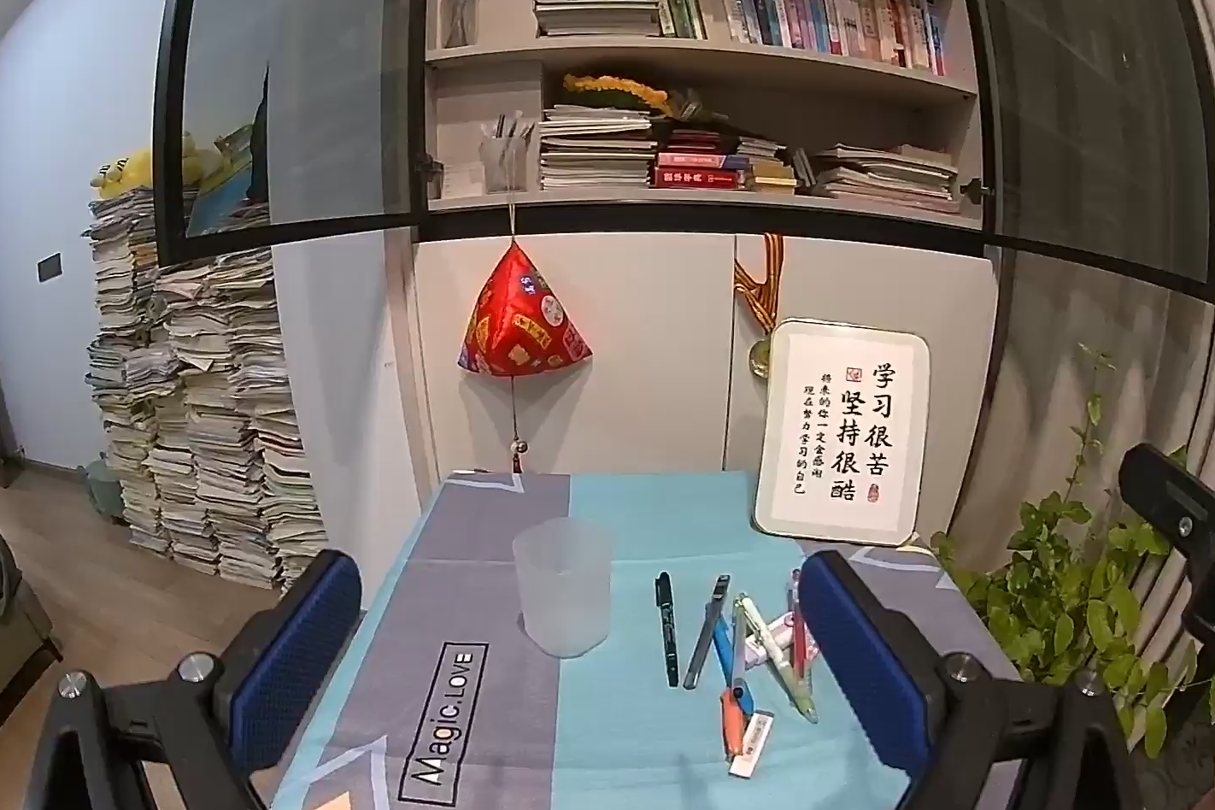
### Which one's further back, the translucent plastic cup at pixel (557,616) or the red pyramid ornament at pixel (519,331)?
The red pyramid ornament is deeper.

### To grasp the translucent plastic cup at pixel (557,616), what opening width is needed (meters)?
Maybe 0.07 meters.

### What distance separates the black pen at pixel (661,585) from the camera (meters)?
The depth is 0.48 meters.

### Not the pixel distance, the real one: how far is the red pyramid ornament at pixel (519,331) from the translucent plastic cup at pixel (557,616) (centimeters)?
My estimate is 42 centimeters.

